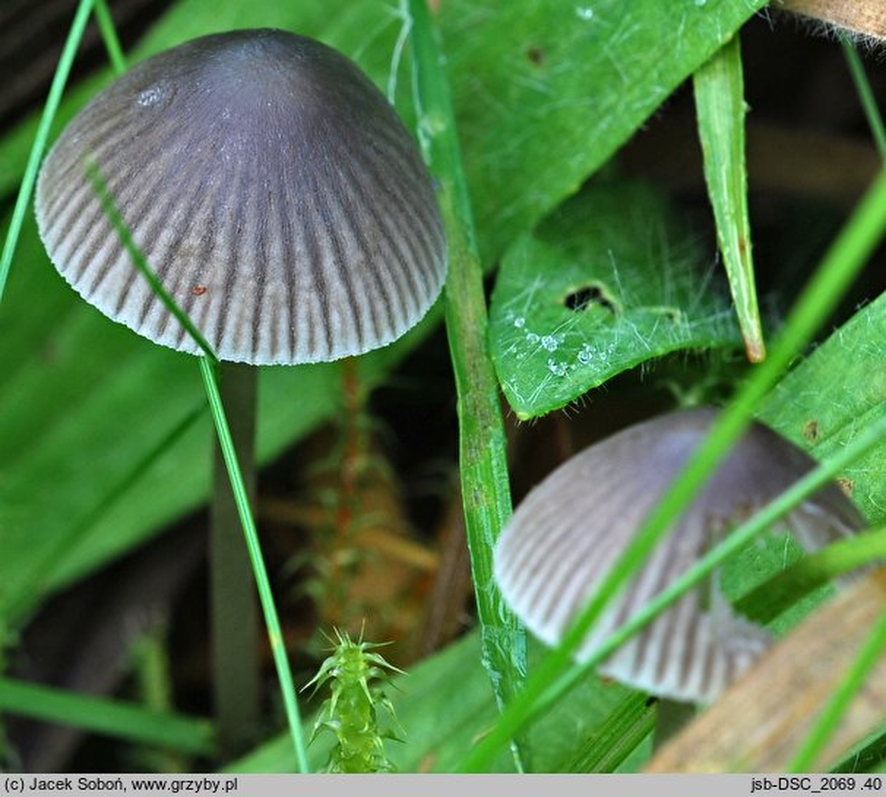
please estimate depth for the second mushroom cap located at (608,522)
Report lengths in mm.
90 mm.
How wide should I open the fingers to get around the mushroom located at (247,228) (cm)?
2.2 cm.
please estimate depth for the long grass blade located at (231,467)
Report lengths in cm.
10.3 cm.
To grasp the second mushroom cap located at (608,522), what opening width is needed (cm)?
1.6 cm.
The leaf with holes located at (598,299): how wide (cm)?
1.1 cm.
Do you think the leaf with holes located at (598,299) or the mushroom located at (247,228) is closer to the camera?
The mushroom.
